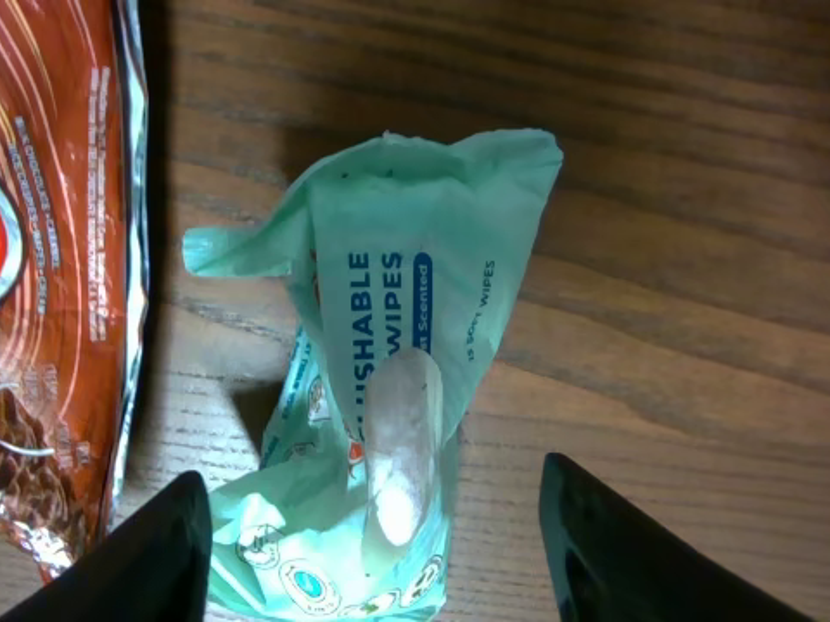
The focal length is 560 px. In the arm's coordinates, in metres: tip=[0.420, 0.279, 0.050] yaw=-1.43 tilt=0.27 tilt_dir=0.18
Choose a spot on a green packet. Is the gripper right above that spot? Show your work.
Green packet: at (393, 241)
Spot straight below the gripper: (359, 485)
Gap right in the picture ≈ 0.005 m
Gap up in the picture ≈ 0.046 m
Picture right, in the arm's axes = (cos(yaw), sin(yaw)) = (cos(-1.43), sin(-1.43)) = (0.140, -0.990)
Picture up, in the arm's axes = (-sin(yaw), cos(yaw)) = (0.990, 0.140)
Move = gap right × picture right + gap up × picture up = 0.005 × (0.140, -0.990) + 0.046 × (0.990, 0.140) = (0.046, 0.001) m
Goal = tip + move = (0.420, 0.279) + (0.046, 0.001) = (0.466, 0.280) m
Distance to move = √(0.046² + 0.001²) = 0.046 m
Lined up (within 0.02 m)? 0.046 ≥ 0.02, so no
